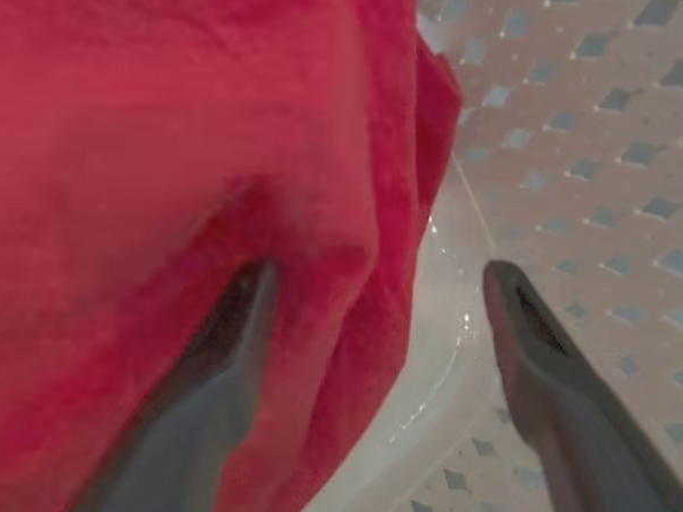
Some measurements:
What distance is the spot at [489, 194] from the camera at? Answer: 13.0 cm
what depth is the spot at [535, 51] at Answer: 10.1 cm
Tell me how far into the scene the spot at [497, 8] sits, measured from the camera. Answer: 10.3 cm
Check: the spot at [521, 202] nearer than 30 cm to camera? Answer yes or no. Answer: Yes
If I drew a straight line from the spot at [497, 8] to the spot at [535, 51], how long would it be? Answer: 1.1 cm
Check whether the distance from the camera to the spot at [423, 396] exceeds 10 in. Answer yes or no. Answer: No
